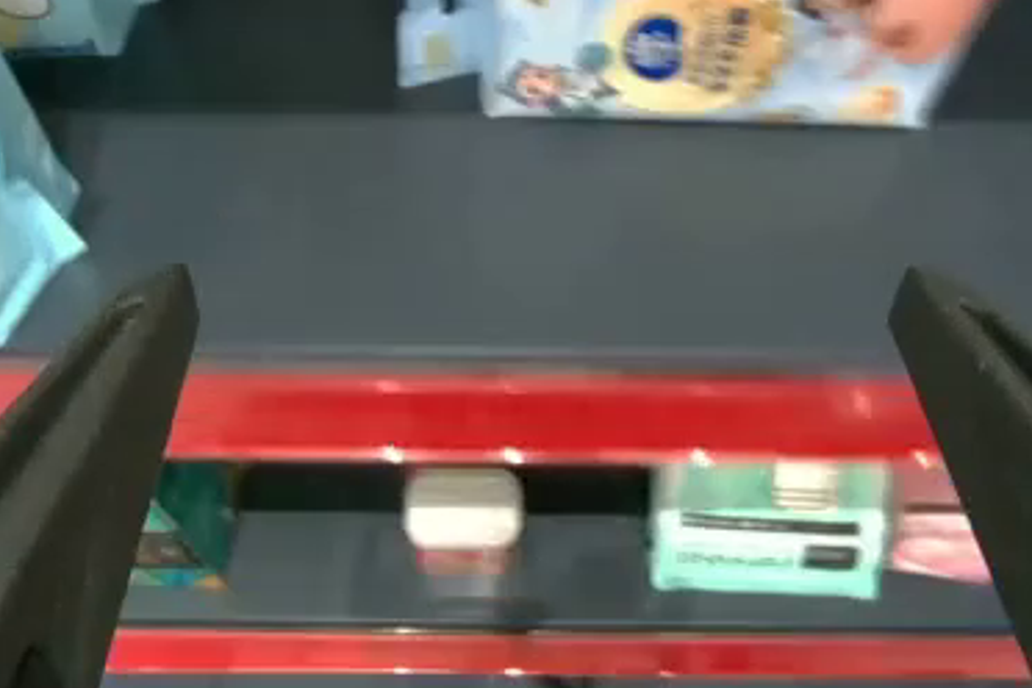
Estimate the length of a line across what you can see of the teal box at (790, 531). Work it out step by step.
Real size ≈ 18.4 cm
Edges: (653, 531), (889, 531)
Apparent size = 889 − 653 = 236 px
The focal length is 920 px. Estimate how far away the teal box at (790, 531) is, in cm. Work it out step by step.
Distance = focal length × real size / apparent size = 920 × 18.4 / 236 = 71.7 cm
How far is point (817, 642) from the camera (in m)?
0.71
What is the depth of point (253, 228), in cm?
39.6
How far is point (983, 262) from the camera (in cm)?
38.4
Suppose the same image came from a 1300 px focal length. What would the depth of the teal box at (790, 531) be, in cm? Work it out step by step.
Distance = focal length × real size / apparent size = 1300 × 18.4 / 236 = 101.4 cm
